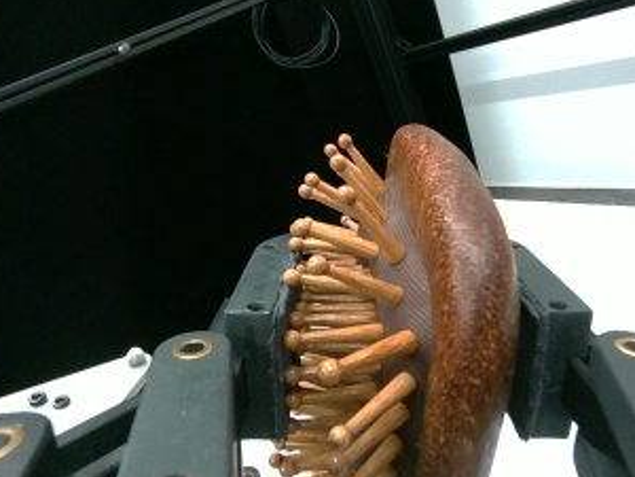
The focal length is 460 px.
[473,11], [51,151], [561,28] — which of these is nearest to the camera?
[51,151]

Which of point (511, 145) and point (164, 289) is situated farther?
point (511, 145)

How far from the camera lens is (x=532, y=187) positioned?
1.634 metres

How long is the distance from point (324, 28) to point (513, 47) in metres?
0.592

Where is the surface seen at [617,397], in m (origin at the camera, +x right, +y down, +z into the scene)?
(0.042, 0.022, 0.061)

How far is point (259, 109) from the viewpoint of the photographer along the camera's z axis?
139.2 centimetres

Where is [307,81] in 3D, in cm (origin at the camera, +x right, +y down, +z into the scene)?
(-2.7, -49.0, 144.6)

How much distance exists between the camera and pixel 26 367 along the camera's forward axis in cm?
115.9

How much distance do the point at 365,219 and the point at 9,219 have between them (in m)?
1.222

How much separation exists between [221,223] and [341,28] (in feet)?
2.337

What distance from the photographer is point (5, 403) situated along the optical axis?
0.485ft

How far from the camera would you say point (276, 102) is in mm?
1419

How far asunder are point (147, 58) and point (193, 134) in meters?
0.217

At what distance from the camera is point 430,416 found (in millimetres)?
69

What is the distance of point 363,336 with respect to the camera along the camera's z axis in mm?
86

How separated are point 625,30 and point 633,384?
56.76 inches

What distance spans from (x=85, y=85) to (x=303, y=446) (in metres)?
1.230

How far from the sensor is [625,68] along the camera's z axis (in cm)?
119.4

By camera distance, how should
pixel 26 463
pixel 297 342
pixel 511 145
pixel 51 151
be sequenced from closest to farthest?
pixel 26 463 → pixel 297 342 → pixel 51 151 → pixel 511 145

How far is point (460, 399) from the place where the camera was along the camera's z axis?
66 mm

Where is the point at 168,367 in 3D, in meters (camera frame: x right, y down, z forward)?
(-0.022, 0.019, 0.069)

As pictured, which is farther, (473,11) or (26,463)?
(473,11)
